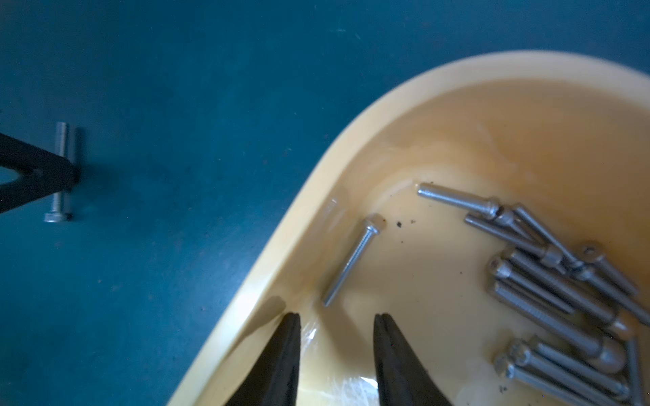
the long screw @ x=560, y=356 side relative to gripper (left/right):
right
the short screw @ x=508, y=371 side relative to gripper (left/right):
right
